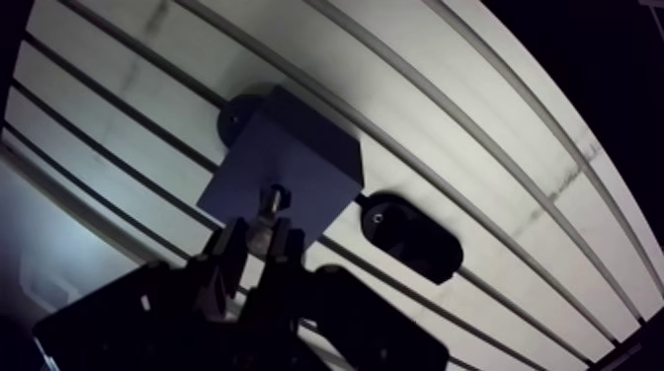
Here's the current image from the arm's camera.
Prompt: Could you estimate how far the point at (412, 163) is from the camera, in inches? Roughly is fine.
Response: 11

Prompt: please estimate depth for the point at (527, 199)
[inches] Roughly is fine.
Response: 12

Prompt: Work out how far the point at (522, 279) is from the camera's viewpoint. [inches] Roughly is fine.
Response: 13

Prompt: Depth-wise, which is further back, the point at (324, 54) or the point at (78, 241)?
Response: point at (78, 241)

